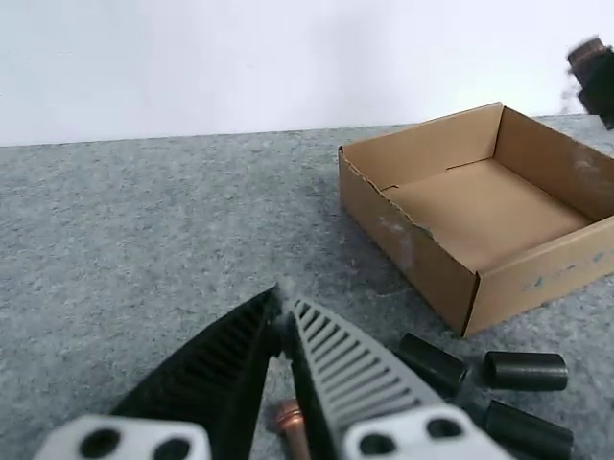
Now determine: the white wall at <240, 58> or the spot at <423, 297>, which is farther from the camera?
the white wall at <240, 58>
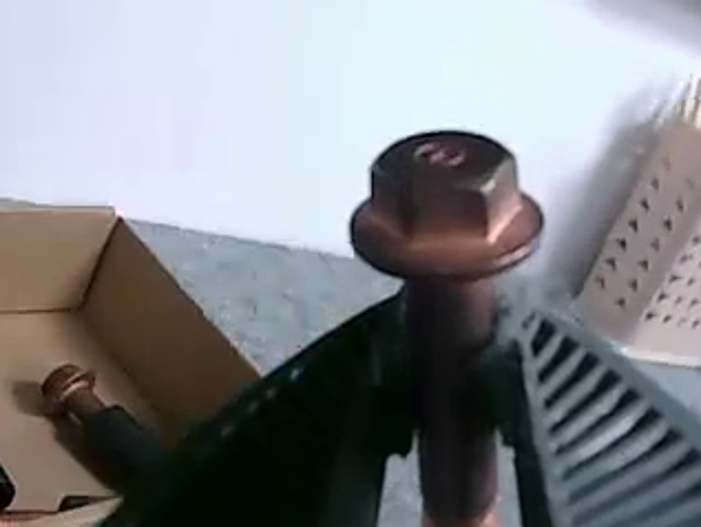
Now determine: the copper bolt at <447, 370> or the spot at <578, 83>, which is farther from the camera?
the spot at <578, 83>
